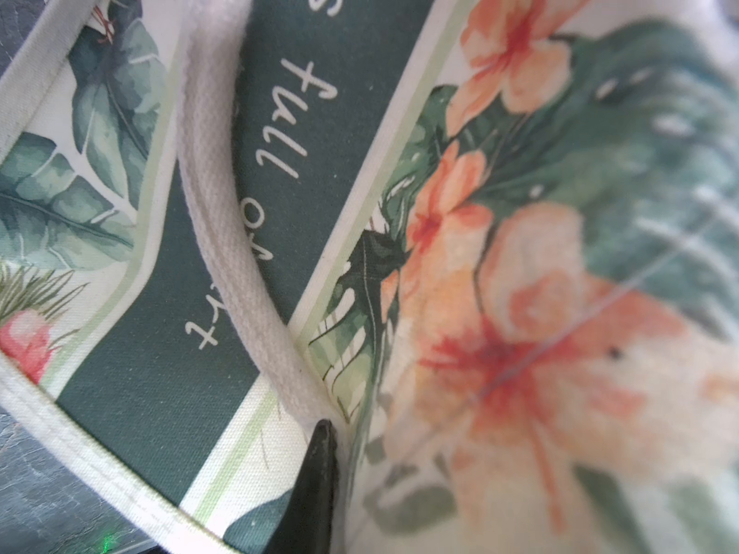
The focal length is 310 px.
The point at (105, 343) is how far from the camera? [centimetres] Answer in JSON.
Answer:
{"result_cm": 13.0}
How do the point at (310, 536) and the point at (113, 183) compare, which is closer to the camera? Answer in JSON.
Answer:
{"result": "point at (310, 536)"}
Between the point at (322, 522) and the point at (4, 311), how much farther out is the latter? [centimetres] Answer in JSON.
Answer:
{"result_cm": 6.4}
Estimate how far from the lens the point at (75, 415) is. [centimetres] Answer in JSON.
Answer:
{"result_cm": 13.9}
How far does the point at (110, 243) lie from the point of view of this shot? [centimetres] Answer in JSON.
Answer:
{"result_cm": 12.6}
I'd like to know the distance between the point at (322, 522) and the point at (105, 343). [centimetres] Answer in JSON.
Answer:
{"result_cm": 12.8}
